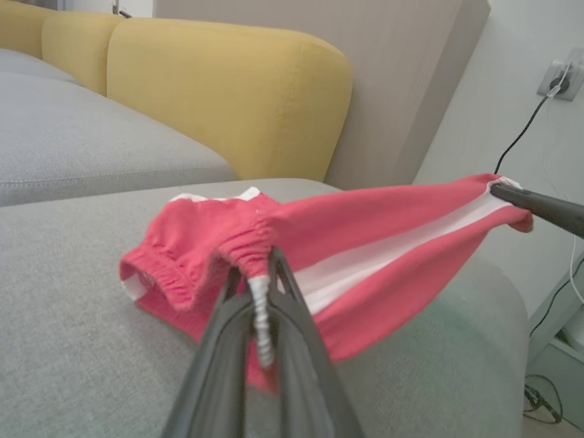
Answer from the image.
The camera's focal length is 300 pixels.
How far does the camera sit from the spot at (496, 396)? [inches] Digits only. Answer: 10.5
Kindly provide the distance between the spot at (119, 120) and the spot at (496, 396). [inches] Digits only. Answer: 35.2
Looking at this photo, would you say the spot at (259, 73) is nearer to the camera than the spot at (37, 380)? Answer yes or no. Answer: No
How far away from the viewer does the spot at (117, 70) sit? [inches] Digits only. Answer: 49.2
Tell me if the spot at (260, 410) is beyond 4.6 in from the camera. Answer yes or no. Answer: Yes
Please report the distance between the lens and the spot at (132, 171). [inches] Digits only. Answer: 21.8
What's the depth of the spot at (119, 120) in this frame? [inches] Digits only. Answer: 29.2
